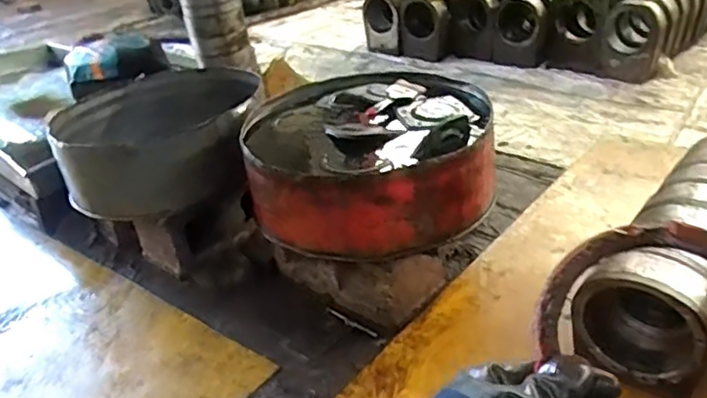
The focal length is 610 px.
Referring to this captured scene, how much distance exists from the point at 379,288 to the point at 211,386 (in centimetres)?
37.9

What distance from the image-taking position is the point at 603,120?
79.51 inches

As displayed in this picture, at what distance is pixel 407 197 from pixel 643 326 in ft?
1.55

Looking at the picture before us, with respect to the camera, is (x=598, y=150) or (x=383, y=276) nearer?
(x=383, y=276)

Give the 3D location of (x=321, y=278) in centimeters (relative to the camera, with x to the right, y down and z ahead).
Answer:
(-7.0, 17.6, 135.5)

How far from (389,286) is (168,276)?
0.58 metres

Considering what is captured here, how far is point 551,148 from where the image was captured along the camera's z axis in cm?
186.8

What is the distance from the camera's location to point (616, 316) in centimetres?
106.1

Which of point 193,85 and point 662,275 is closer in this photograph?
point 662,275

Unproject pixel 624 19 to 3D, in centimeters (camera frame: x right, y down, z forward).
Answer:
(100.4, -66.4, 226.4)

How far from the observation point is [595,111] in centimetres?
207.8

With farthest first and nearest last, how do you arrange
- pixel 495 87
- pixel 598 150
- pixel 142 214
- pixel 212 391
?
pixel 495 87, pixel 598 150, pixel 142 214, pixel 212 391

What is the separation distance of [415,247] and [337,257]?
0.16 metres

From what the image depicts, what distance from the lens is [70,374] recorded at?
1.20m

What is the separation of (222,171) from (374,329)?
0.52m

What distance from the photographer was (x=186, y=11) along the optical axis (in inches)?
72.34

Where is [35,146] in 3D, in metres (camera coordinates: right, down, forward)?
(-0.969, -0.161, 1.862)

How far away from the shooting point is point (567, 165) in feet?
5.71

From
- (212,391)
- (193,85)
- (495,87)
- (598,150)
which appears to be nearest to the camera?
(212,391)

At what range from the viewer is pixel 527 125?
202.6 centimetres

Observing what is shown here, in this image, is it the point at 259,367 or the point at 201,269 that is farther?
the point at 201,269

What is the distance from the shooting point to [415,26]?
2570 mm

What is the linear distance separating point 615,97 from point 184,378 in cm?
172.4
